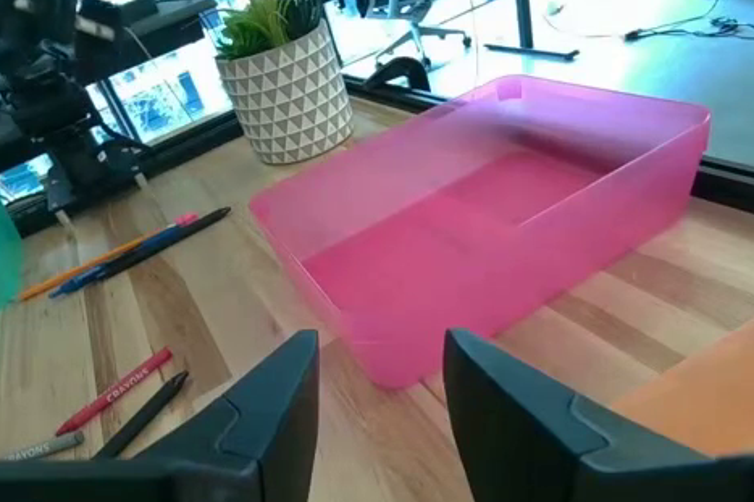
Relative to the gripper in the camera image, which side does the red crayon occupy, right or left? left
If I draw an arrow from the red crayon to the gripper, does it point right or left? right
